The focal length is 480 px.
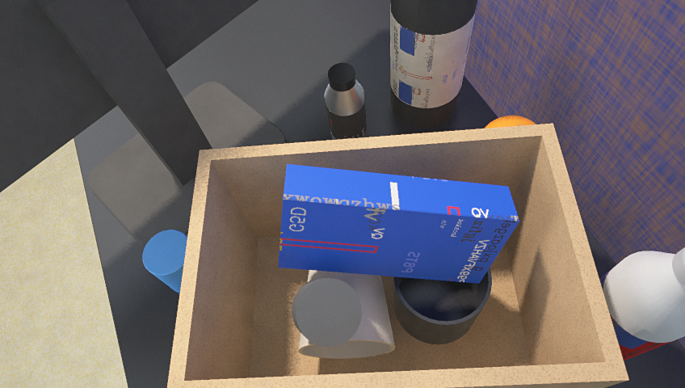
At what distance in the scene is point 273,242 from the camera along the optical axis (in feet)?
1.81

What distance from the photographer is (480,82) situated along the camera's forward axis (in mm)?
995

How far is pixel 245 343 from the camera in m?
0.48

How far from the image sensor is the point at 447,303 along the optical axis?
1.630ft

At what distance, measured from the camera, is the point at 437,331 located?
1.414 feet

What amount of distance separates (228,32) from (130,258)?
36.8 cm

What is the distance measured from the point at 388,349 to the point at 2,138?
0.39 metres

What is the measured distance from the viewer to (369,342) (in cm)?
47.9

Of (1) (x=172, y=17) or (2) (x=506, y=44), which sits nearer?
(1) (x=172, y=17)

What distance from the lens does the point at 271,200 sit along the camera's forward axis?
0.48 meters

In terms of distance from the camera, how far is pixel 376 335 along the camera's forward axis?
0.41m

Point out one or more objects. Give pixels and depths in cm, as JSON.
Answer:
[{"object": "box", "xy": [392, 224], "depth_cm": 35.8}, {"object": "monitor", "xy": [119, 59], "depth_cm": 42.5}, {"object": "cylinder", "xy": [326, 311], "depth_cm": 37.5}, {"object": "bottle", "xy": [345, 103], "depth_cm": 53.5}]

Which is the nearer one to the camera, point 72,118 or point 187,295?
point 187,295

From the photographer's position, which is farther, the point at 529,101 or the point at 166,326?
the point at 529,101

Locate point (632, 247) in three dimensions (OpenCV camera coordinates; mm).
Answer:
(462, 85, 763)

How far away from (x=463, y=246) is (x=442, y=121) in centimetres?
26.8

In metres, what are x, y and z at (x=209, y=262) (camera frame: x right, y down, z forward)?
(-0.108, 0.056, 0.390)

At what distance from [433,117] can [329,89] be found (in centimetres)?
14.2
